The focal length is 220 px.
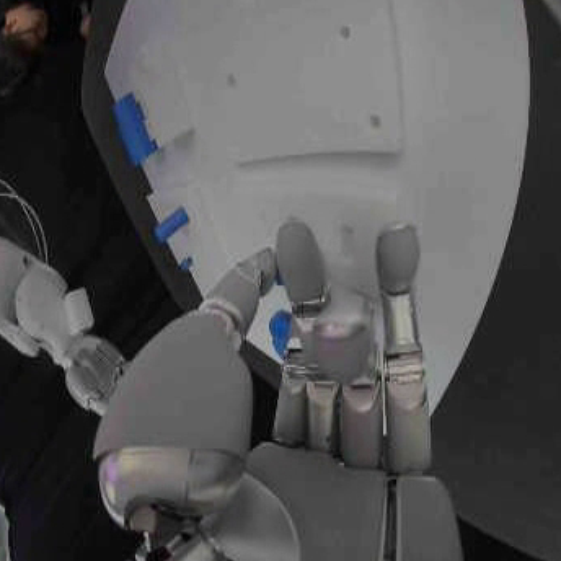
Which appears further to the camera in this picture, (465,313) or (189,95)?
(189,95)

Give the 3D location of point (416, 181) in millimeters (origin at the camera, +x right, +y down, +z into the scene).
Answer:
(59, -36, 85)

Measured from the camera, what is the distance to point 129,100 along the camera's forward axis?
165 millimetres

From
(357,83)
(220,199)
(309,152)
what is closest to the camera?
(357,83)

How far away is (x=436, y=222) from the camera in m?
0.087

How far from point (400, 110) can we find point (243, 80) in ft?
0.267

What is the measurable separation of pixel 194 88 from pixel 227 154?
4.8 cm

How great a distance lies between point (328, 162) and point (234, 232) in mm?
111

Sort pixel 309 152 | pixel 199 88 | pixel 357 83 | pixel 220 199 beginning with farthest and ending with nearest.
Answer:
1. pixel 220 199
2. pixel 199 88
3. pixel 309 152
4. pixel 357 83

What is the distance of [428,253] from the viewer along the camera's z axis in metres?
0.096

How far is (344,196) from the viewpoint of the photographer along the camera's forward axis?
106 mm

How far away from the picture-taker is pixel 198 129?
0.519ft

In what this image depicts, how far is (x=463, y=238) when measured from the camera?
81 millimetres

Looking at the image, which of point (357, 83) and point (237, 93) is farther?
point (237, 93)

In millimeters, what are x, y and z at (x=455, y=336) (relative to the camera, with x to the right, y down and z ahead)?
(103, 23, 105)

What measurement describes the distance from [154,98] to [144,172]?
162 mm

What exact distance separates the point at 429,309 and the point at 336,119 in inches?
3.65

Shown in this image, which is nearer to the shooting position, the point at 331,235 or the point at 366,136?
the point at 366,136

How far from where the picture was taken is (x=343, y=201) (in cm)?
10.8

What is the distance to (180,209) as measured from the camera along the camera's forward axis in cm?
22.1

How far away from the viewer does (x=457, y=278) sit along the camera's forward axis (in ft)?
0.297

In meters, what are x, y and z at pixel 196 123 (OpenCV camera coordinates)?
(-0.064, -0.102, 0.155)

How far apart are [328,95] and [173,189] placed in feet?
0.637
